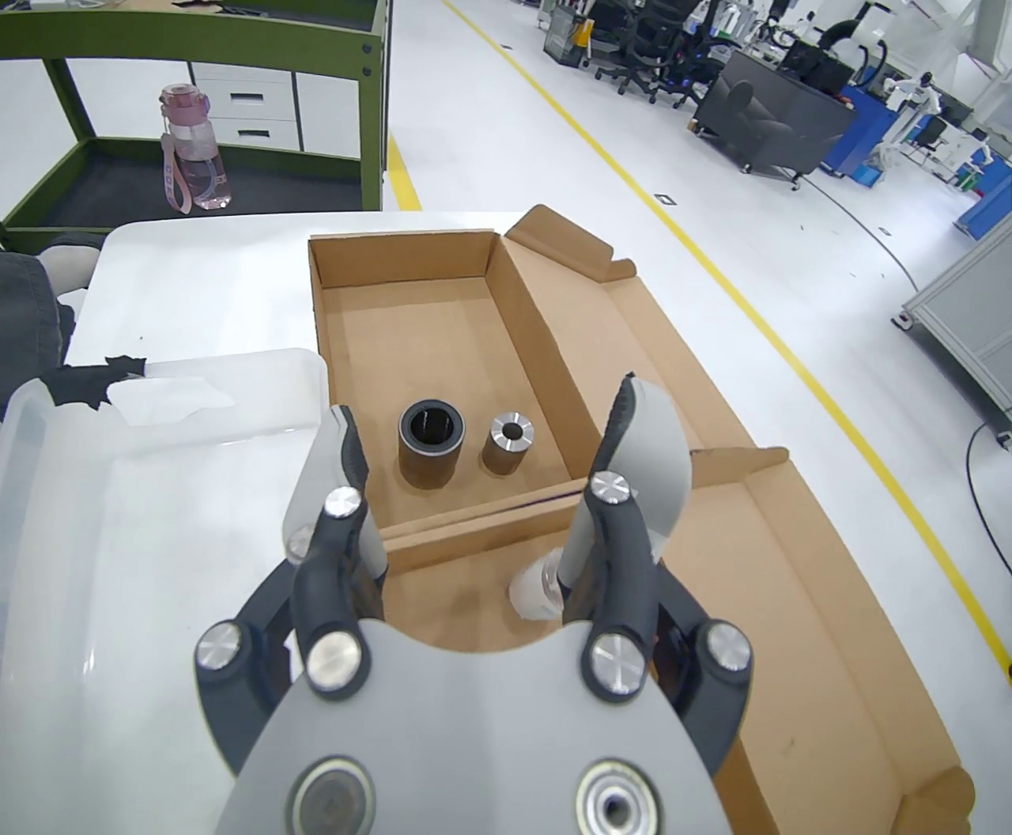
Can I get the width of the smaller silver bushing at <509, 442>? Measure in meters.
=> 0.037m
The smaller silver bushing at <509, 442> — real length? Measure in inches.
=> It's 2.4in long.
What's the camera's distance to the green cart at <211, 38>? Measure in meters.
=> Somewhere near 0.427m.
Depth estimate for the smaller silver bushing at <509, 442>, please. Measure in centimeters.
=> Estimated at 32.0cm.
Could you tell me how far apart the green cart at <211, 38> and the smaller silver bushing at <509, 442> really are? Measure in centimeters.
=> Just about 62.0cm.
